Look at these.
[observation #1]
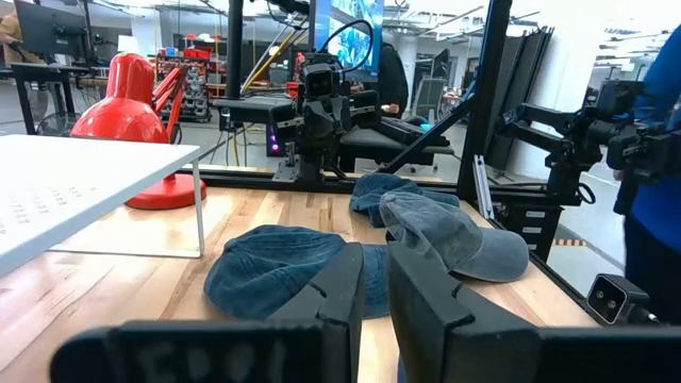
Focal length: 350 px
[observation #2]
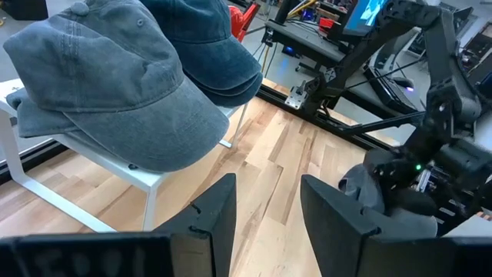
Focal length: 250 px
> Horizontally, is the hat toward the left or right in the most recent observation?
Left
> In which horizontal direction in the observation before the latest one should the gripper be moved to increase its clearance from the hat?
Left
